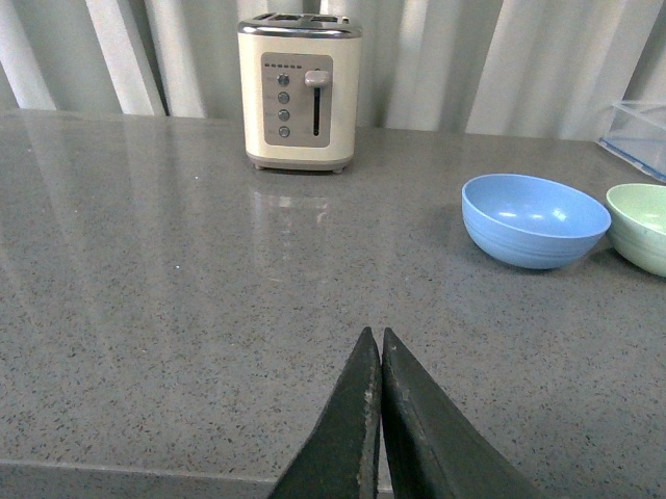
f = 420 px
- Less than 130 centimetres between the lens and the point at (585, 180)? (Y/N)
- Y.
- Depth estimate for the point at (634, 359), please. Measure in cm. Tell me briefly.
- That's 29.9 centimetres.
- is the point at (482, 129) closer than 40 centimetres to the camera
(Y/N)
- N.
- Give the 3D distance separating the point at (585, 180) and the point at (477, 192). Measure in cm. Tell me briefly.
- Somewhere around 28.4 centimetres.
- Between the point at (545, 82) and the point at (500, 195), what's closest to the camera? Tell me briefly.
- The nearer one is the point at (500, 195).
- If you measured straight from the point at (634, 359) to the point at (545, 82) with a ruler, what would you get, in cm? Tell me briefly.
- approx 60.2 centimetres
